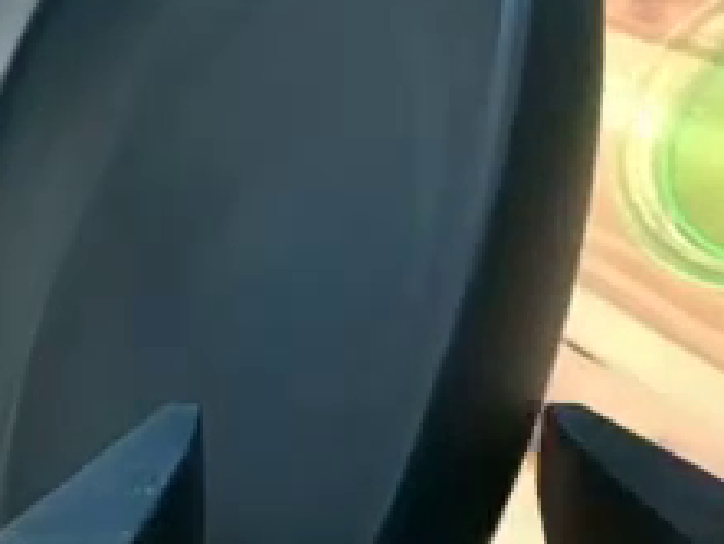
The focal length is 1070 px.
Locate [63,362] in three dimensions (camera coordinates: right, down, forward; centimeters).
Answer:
(-5.7, 1.7, 20.0)

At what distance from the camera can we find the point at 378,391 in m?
0.125

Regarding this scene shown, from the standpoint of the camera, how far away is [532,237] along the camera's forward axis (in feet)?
0.287

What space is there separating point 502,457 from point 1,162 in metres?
0.169

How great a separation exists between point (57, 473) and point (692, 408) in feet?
0.895

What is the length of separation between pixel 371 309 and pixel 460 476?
48 mm

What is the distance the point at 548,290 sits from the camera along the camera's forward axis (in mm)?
92

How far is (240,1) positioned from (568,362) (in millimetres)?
287

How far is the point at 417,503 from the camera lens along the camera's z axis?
0.083 meters

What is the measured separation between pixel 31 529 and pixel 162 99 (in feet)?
0.436

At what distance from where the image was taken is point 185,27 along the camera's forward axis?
0.195 metres

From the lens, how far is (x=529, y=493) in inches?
16.29

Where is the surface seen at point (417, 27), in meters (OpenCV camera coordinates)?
(0.007, -0.032, 0.140)

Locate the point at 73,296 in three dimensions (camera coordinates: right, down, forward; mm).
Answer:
(-57, 5, 205)

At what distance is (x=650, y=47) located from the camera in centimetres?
49.4

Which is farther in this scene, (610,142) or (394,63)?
(610,142)

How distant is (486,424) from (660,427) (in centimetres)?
33.1

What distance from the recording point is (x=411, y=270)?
12.8 centimetres

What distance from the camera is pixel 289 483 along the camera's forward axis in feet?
0.433
